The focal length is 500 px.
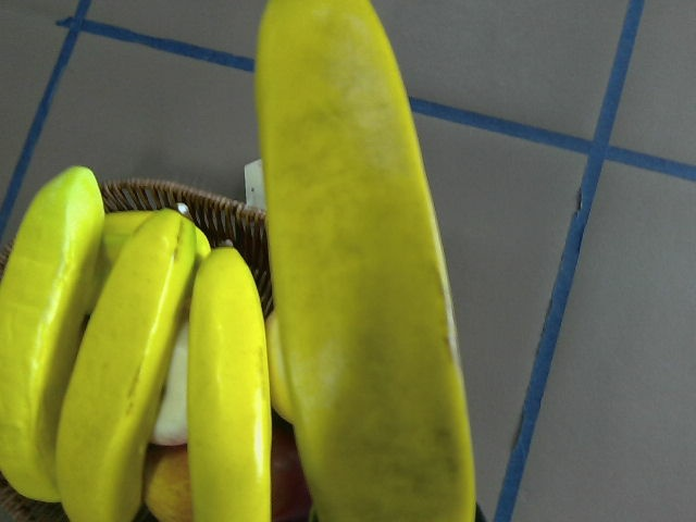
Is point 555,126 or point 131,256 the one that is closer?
point 131,256

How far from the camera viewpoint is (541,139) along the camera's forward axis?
1.129 ft

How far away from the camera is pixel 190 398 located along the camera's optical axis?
0.239 metres

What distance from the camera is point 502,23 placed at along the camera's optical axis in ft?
1.172

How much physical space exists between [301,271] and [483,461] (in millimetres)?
269

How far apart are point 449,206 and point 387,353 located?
0.853 feet

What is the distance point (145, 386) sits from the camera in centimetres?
24.4

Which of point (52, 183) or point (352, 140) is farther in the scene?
point (52, 183)

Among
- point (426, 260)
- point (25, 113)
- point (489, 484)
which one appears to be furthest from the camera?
point (25, 113)

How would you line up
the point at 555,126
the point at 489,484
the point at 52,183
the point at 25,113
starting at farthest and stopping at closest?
the point at 25,113, the point at 555,126, the point at 489,484, the point at 52,183

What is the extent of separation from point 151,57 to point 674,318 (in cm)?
41.2

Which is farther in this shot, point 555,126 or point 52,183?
point 555,126

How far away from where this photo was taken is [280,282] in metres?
0.109

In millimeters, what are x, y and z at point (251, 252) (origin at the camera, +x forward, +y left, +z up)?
(334, 65, 4)

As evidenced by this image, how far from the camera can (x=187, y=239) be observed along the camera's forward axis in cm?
26.7

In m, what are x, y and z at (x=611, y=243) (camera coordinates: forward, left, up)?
(0.331, -0.173, 0.011)

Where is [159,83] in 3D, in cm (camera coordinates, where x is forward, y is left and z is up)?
(38.0, 14.4, 13.3)

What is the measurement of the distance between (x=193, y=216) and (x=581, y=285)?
0.258 m

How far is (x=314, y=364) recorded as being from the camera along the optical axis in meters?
0.103

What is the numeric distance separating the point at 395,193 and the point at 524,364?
0.857 ft

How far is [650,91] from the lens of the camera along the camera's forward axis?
0.340m

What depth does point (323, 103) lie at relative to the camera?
10.6 cm

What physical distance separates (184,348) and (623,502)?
28.2cm
